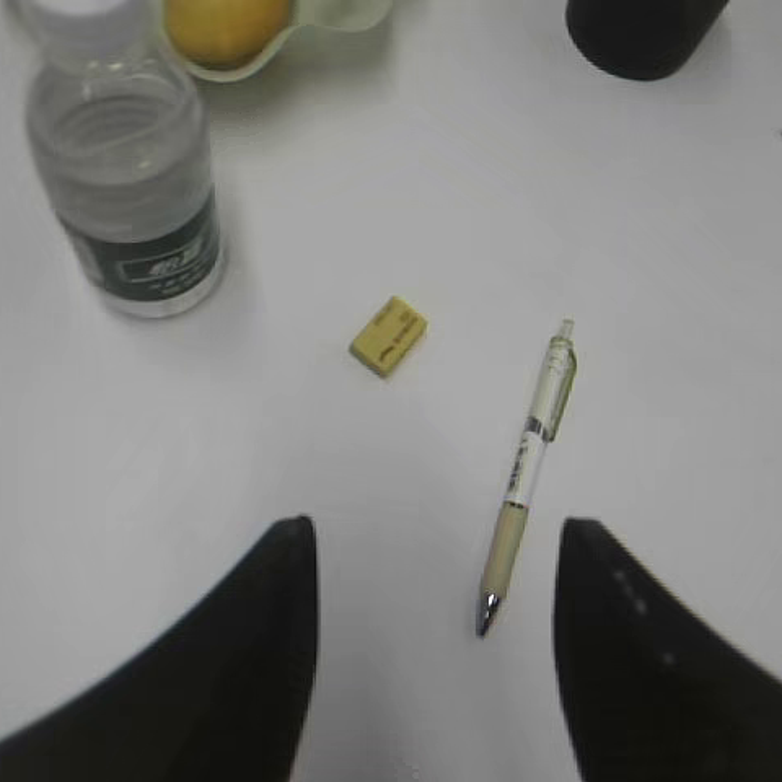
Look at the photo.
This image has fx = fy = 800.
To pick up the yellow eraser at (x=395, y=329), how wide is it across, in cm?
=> about 2.1cm
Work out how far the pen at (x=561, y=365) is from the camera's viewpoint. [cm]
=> about 37.1cm
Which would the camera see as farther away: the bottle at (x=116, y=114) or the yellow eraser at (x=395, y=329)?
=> the yellow eraser
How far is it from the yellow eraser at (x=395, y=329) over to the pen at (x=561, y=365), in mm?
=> about 79mm
